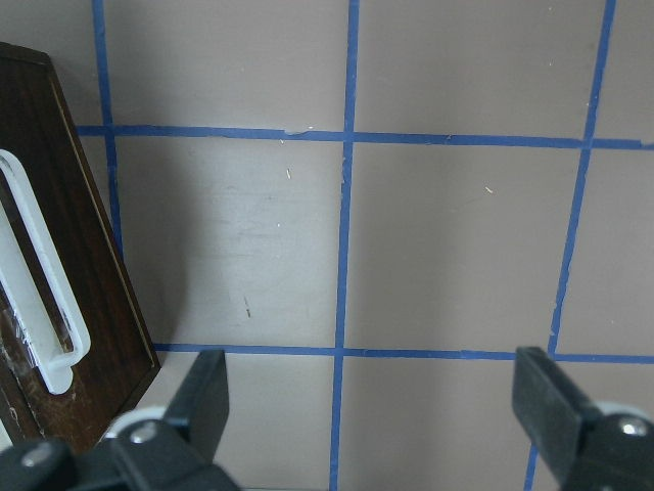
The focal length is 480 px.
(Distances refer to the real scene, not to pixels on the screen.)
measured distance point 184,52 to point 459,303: 37.7 cm.
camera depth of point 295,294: 51.8 cm.
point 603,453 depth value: 9.3 cm.
